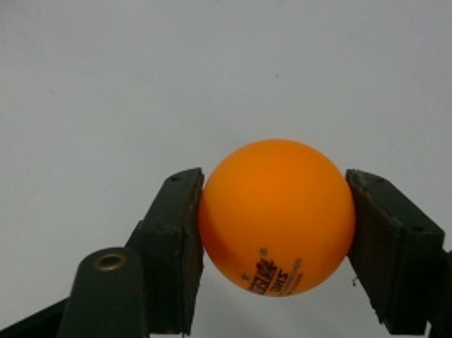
1. Width across the orange ball at (275, 205), please. Measure in centimetres. Tell me briefly.
From the image, the width of the orange ball at (275, 205) is estimated at 3.4 centimeters.
2. At what distance from the camera does the orange ball at (275, 205) appear (centimetres)? Tell me briefly.
Measured from the camera, the orange ball at (275, 205) is 7.3 centimeters away.
